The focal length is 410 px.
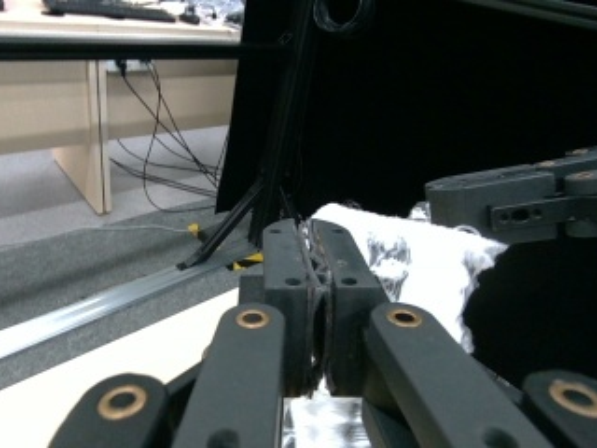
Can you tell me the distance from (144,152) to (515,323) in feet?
5.936

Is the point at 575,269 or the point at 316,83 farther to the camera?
the point at 316,83

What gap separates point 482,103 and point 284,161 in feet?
2.123

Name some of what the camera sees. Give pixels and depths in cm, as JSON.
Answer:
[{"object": "cloth", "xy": [420, 260], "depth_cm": 13.9}]

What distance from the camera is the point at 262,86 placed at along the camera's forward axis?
1269 millimetres

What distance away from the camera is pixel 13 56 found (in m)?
0.759

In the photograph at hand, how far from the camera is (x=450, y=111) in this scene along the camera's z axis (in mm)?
1031

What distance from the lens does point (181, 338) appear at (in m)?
0.455

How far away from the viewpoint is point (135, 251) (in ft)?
4.803

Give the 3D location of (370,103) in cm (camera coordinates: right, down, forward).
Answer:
(20.4, -34.7, 117.8)

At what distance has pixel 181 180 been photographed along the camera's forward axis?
76.56 inches

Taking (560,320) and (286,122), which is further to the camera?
(286,122)

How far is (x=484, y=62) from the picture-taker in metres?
0.949

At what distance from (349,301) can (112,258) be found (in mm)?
1488

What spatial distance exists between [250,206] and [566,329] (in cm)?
98.6

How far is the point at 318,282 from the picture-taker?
3.37 inches

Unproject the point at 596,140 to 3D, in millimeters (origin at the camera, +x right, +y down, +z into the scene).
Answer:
(599, -168, 857)
